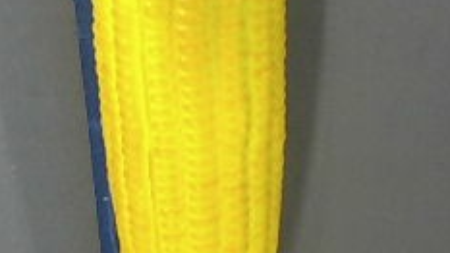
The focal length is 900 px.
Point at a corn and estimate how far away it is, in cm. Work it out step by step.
Location: (186, 126)
Endpoints: (100, 124), (287, 111)
Span in the image = sqrt((287 - 100)^2 + (124 - 111)^2) = 187 px
Real span: about 4.9 cm
Distance from the camera = focal length * real span / span in the image = 900 * 4.9 / 187 = 23.6 cm
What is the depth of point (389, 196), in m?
0.28
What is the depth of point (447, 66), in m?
0.27
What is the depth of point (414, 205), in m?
0.29
